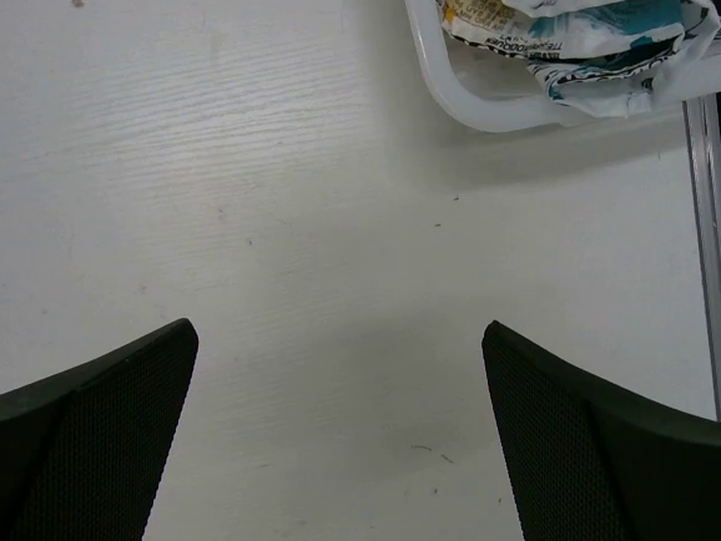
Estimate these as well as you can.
(1) how far apart the basket seen at (458,95) and the shorts seen at (583,26)
(Unit: m) Answer in a sentence.
Solution: The basket seen at (458,95) and the shorts seen at (583,26) sit about 0.090 m from each other.
(2) How far does the camera sit from the basket seen at (458,95), in m? Answer in a sentence.
Solution: The basket seen at (458,95) lies at roughly 0.235 m from the camera.
(3) Camera distance of the shorts seen at (583,26), in m? Answer in a sentence.
Solution: In this image, the depth of the shorts seen at (583,26) is roughly 0.262 m.
(4) how far point (554,416) from point (207,443)
(Unit: m) Answer in a sentence.
Solution: The segment joining point (554,416) and point (207,443) has a length of 0.297 m.
(5) From where the camera stands, is point (207,443) or point (554,416) closer? Answer in a sentence.
Solution: Of point (554,416) and point (207,443), the one nearer the lens is point (554,416).
(6) does point (171,350) sit closer to the lens than point (302,408) does
Reply YES or NO.
Solution: YES.
(7) Next, the distance between point (434,449) and point (413,167). (Unit: m) Answer in a sentence.
Solution: The real-world distance between point (434,449) and point (413,167) is approximately 0.204 m.
(8) How far away does point (353,408) sit from the point where this was shot, in m? Answer in a sentence.
Solution: Along the camera's viewing axis, point (353,408) is 0.347 m out.
